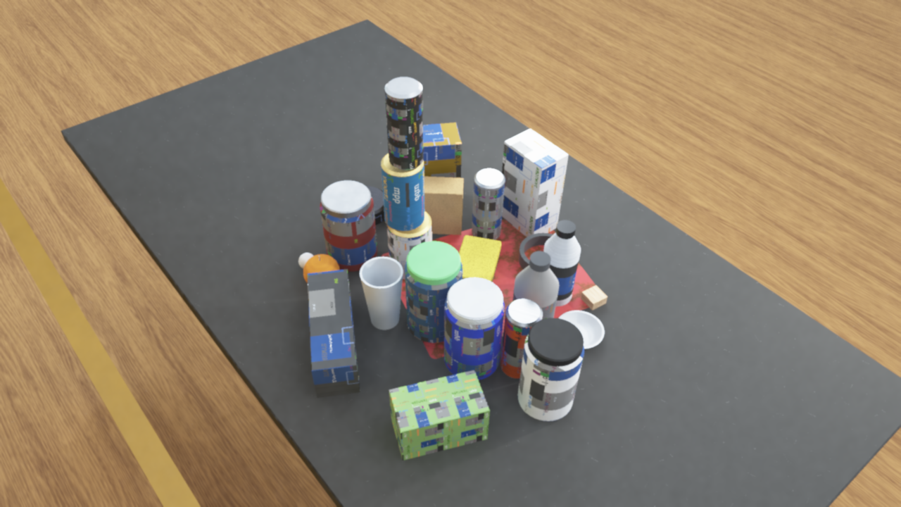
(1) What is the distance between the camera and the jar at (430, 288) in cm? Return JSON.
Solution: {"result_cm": 108.2}
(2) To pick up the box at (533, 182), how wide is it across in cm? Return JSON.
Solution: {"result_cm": 10.5}
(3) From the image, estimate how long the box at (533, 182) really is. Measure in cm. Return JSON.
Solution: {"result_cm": 18.4}
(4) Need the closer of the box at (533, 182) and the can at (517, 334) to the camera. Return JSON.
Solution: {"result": "can"}
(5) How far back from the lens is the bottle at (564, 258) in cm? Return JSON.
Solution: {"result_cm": 115.7}
